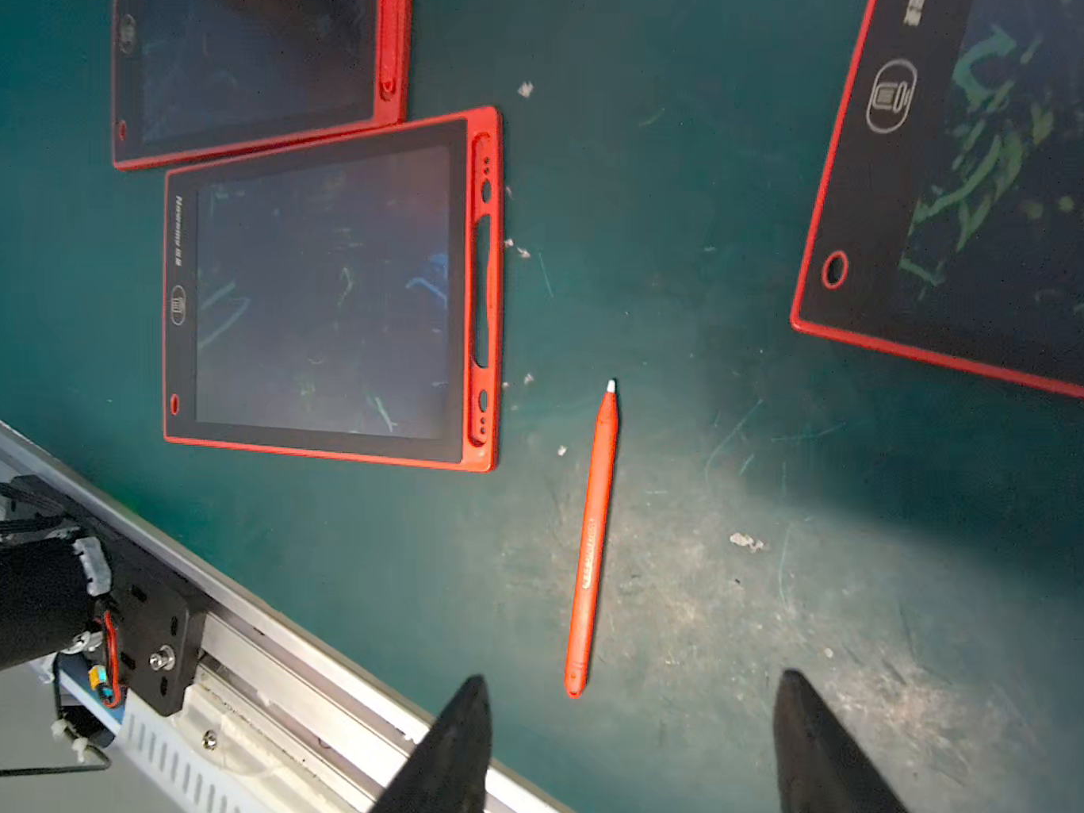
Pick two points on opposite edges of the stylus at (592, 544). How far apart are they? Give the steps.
True size ≈ 12.1 cm
Edge pixels: (574, 697), (612, 380)
Apparent size = √((612 - 574)² + (697 - 380)²) = 319 px
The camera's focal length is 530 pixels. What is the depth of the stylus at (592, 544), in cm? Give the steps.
Depth = focal length · true size / apparent size = 530 · 12.1 / 319 = 20.1 cm
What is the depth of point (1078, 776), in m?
0.16
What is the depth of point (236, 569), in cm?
29.3
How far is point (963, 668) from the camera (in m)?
0.17
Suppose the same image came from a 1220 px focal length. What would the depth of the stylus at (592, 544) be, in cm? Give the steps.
Depth = focal length · true size / apparent size = 1220 · 12.1 / 319 = 46.3 cm
